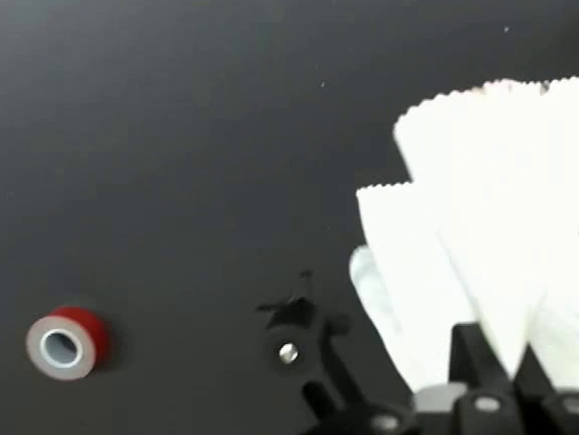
To slide the red tape roll toward the centre of the photo, which side of it should I push, left or right? -> Left.
Turning the photo upside down by spinning it 180 degrees, on which side would the red tape roll appear, left or right? -> Right.
